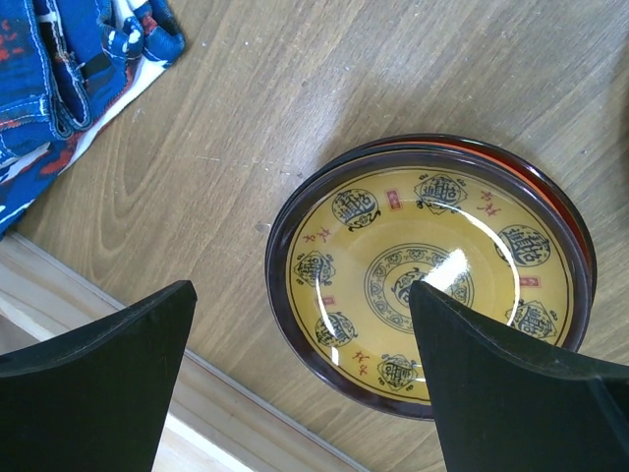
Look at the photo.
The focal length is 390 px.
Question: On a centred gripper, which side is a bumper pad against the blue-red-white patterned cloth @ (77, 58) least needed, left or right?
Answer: right

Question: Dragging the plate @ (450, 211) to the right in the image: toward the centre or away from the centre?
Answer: away from the centre

